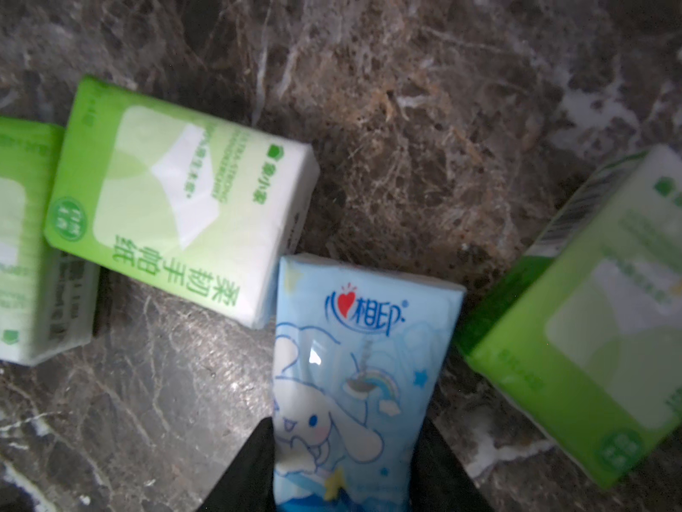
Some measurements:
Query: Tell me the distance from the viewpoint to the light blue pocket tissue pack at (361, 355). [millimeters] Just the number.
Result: 75
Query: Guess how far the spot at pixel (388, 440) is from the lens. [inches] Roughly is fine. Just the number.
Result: 3
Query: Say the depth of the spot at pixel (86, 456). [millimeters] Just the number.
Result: 119
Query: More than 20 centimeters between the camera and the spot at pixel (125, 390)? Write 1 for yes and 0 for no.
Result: 0
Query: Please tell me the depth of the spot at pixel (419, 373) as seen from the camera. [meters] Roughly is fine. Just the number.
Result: 0.07
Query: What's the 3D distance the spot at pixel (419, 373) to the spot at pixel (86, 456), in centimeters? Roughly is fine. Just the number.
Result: 14
